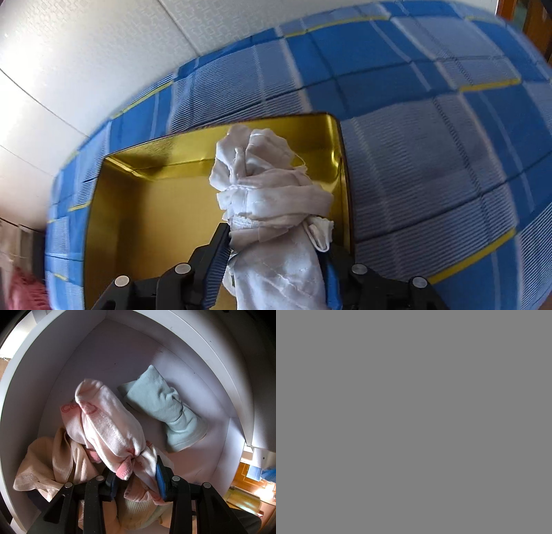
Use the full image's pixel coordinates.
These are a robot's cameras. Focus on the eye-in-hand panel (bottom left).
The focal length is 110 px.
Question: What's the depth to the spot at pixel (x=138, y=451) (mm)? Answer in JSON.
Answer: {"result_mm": 100}

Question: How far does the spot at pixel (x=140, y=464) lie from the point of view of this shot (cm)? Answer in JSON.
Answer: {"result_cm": 10.3}

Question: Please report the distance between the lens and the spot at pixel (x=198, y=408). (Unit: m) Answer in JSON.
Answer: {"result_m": 0.208}

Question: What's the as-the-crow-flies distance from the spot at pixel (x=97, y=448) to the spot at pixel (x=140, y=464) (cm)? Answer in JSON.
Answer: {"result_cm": 4.5}

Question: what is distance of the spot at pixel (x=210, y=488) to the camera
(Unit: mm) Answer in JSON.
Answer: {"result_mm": 63}

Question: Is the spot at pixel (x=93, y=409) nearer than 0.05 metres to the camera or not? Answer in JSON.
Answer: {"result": false}

